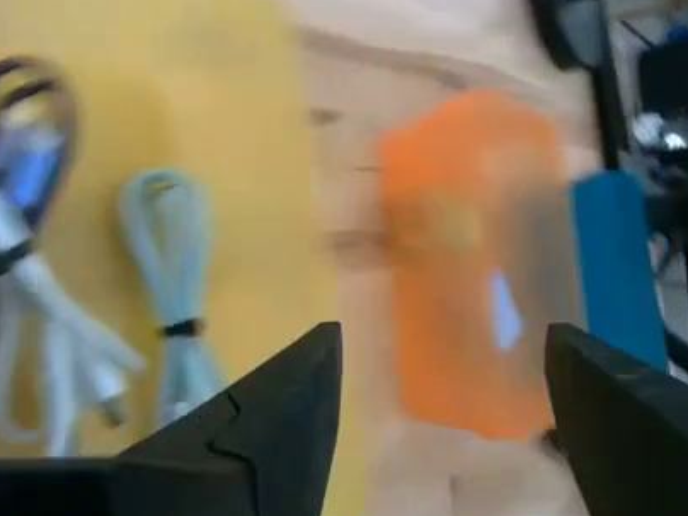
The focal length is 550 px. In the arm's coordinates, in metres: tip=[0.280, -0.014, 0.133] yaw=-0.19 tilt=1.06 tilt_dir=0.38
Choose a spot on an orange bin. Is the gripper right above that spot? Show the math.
Orange bin: pixel (472, 176)
Going straight down, the gripper lands at: (105, 339)
Gap right in the picture ≈ 0.152 m
Gap up in the picture ≈ 0.081 m
Picture right, in the arm's axes = (cos(yaw), sin(yaw)) = (cos(-0.19), sin(-0.19)) = (0.982, -0.189)
Picture up, in the arm's axes = (-sin(yaw), cos(yaw)) = (0.189, 0.982)
Move = gap right * picture right + gap up * picture up = 0.152 * (0.982, -0.189) + 0.081 * (0.189, 0.982) = (0.165, 0.051) m
New position = tip + move = (0.280, -0.014) + (0.165, 0.051) = (0.445, 0.037) m
Length of the move = sqrt(0.165^2 + 0.051^2) = 0.173 m
Lined up (within 0.02 m)? 0.173 >= 0.02, so no
